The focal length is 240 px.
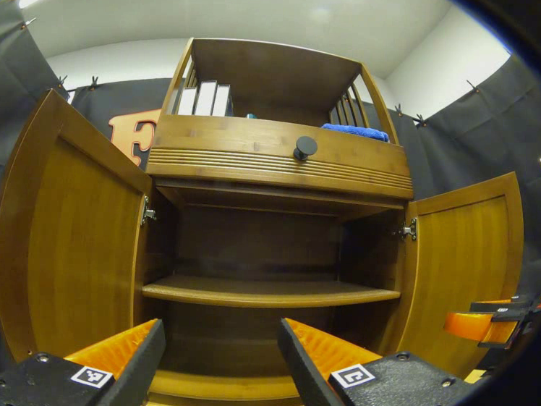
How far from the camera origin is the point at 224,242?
2.216 ft

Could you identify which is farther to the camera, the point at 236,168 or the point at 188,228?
the point at 188,228

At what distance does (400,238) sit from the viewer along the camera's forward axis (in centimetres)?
46.1

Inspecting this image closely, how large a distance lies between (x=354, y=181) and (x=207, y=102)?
0.401 m

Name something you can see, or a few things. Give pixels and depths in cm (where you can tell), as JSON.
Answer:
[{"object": "drawer knob", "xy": [304, 147], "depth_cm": 40.0}, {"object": "blue towel", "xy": [358, 132], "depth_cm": 50.3}, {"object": "inner shelf", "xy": [268, 293]}, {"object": "hinges", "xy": [407, 229], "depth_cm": 43.2}, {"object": "shoe cabinet", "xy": [268, 155], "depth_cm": 41.8}]

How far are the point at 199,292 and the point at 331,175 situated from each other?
1.160 feet

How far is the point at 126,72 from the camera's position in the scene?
3.881 ft

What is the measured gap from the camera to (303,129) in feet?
1.470

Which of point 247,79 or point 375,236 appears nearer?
point 375,236

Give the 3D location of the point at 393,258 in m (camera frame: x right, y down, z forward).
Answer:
(0.294, 0.138, 0.477)

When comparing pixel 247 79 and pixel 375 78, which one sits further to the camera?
pixel 375 78

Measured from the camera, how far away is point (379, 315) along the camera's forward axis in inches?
18.39

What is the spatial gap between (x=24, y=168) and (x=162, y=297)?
33.9 cm

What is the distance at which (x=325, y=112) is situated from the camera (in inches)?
37.61

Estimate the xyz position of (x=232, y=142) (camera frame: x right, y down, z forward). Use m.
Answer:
(-0.067, -0.129, 0.414)

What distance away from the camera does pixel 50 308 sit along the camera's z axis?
117 mm

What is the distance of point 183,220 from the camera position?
65.4 cm

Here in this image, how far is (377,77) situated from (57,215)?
2.310 meters
